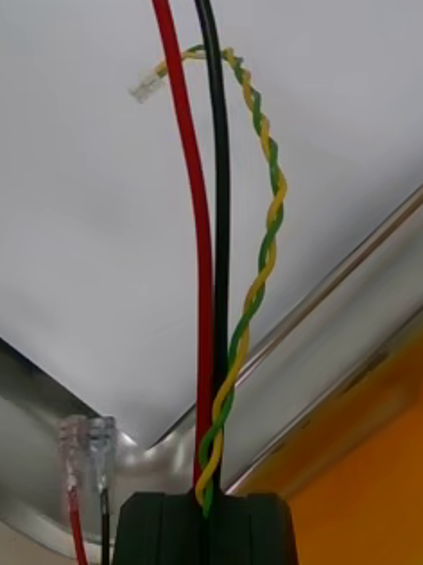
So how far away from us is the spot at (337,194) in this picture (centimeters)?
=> about 18.7 centimeters
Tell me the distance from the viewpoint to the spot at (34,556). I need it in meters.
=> about 0.264 meters
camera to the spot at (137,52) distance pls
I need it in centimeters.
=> about 17.3 centimeters
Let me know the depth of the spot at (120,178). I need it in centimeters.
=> about 19.0 centimeters
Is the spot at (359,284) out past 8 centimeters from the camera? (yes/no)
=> yes
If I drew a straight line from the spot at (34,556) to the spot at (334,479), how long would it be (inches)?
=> about 4.6 inches
